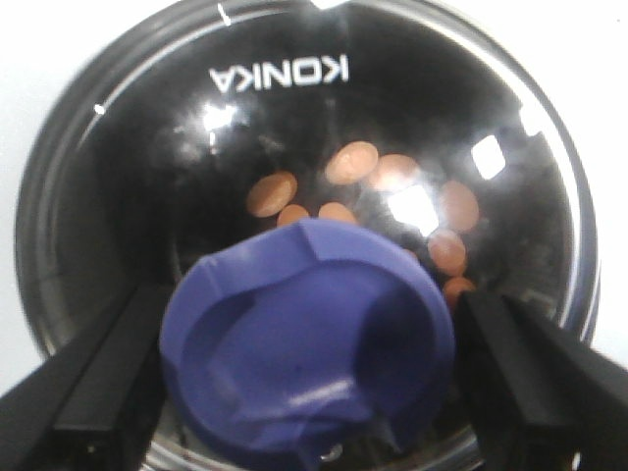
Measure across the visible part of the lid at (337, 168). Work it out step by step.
Actual size ≈ 13.9 cm
Endpoints: (25, 179), (577, 160)
Size in pixels = √((577 - 25)² + (179 - 160)²) = 552 px
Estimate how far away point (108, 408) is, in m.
0.064
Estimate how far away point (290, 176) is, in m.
0.162
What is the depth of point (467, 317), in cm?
8.5
